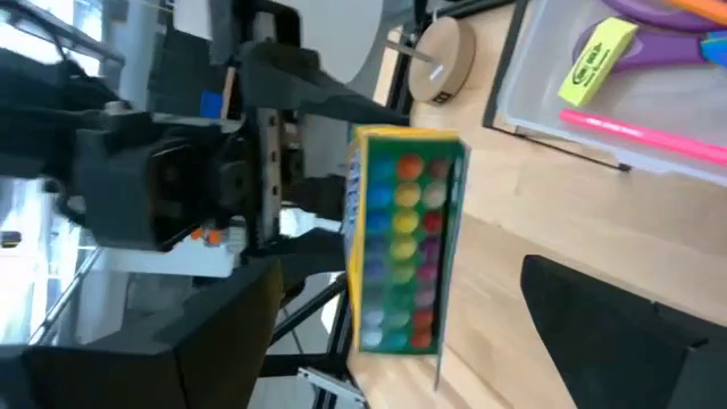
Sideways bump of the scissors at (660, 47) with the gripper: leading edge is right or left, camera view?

right

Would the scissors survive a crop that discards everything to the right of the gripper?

no

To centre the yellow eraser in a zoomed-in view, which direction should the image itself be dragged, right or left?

left

